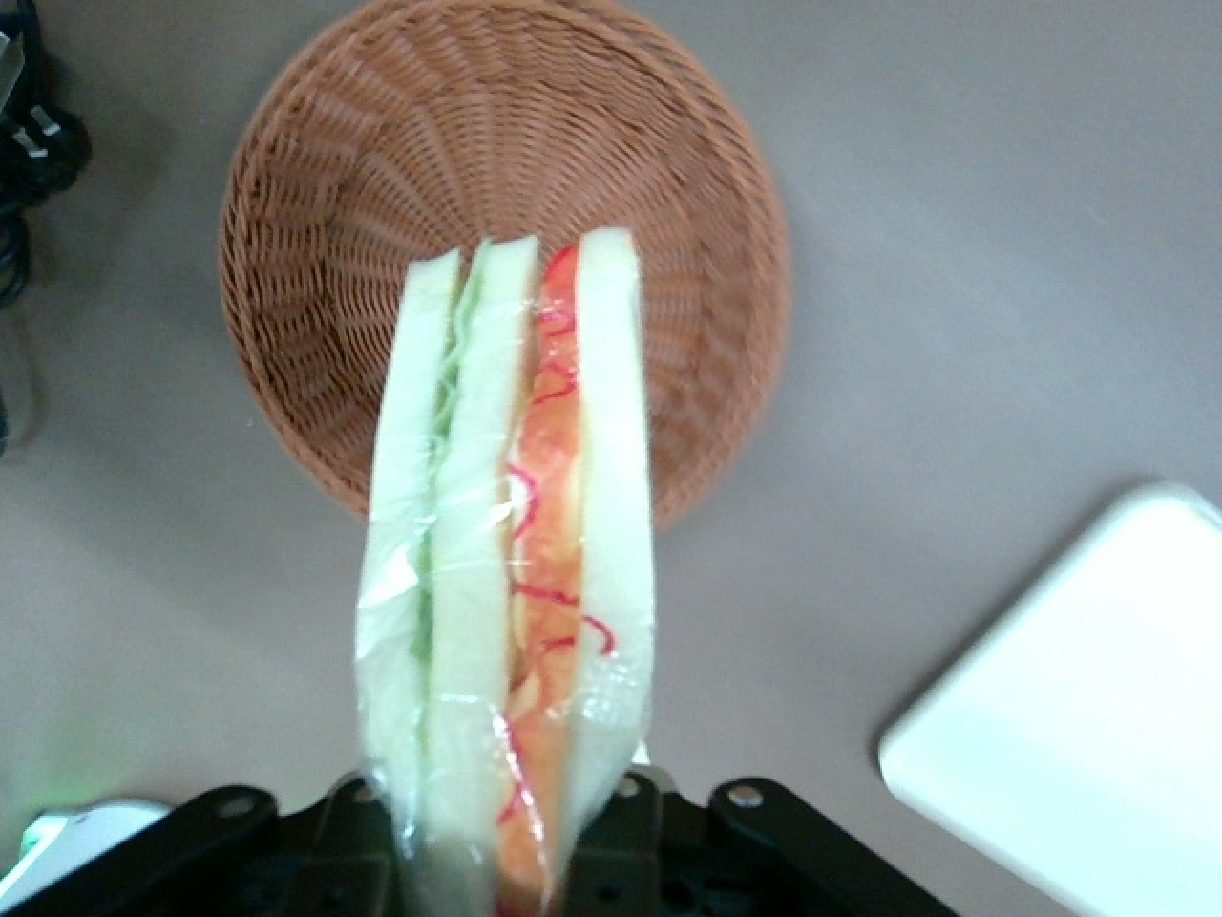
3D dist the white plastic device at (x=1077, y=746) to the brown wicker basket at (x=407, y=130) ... 567 mm
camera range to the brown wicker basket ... 393 mm
